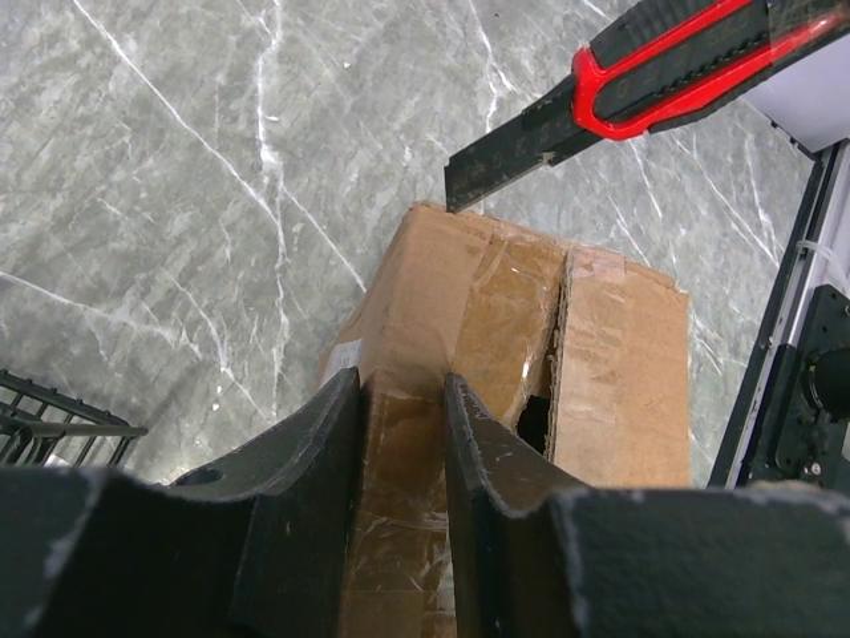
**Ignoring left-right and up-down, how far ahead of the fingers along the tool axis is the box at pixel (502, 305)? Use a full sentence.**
Ignoring sideways offset, the box at pixel (502, 305) is ahead of the fingertips along the gripper's pointing direction by 21 millimeters.

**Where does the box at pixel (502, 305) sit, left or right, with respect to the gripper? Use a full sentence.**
Relative to the end effector, the box at pixel (502, 305) falls on the right.

